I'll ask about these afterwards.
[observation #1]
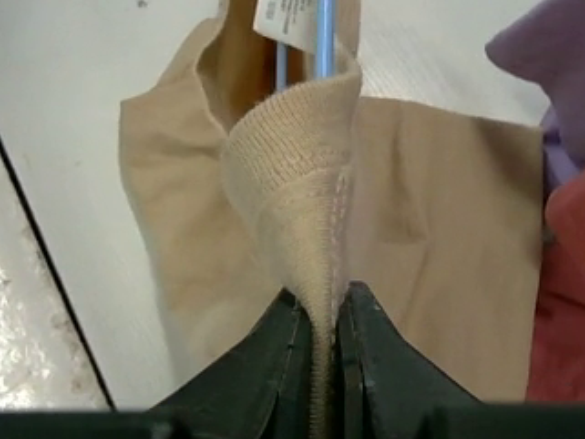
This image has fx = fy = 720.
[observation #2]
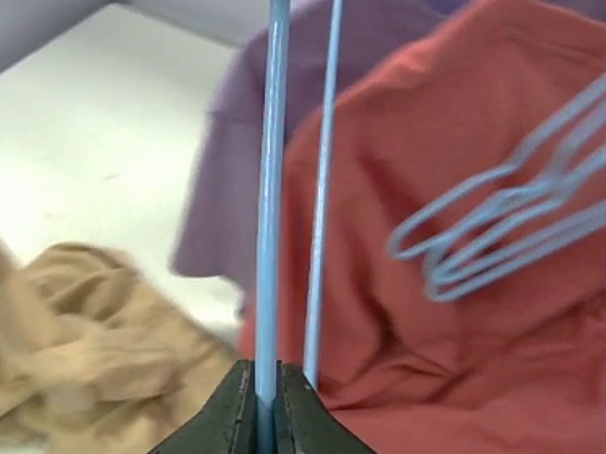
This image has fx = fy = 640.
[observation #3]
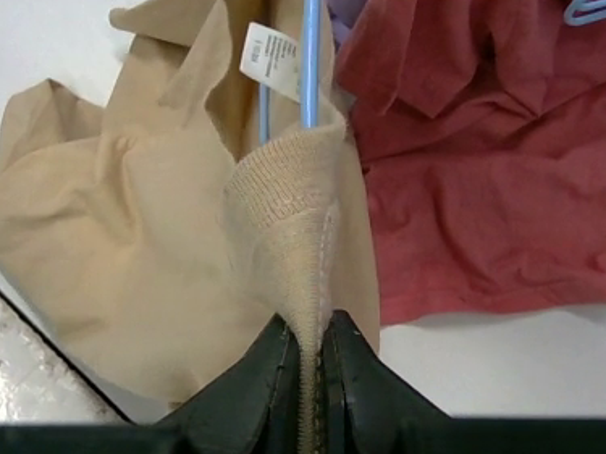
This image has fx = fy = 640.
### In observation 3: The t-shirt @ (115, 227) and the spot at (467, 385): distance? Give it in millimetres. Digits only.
283

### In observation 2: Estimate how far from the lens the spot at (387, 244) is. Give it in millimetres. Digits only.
423

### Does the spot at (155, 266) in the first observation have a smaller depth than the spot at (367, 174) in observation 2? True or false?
False

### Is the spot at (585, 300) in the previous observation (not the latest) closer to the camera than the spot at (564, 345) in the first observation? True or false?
False

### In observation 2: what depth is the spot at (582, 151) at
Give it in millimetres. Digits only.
430

